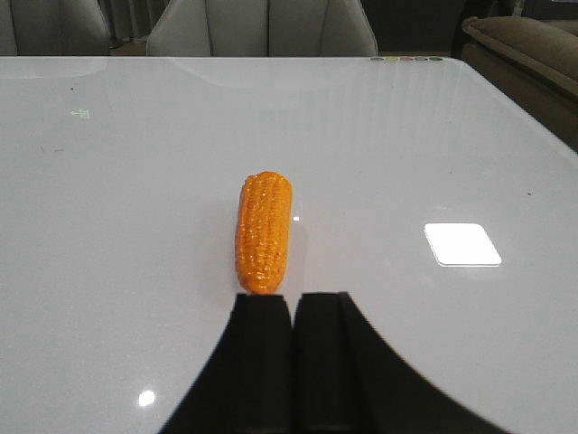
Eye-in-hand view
- Where in the image do you see the corn, and how far from the camera (in centimeters)? It may not be in the frame, in which case answer 'n/a'.
- (264, 231), 33.3 cm
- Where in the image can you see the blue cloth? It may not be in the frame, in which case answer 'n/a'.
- n/a
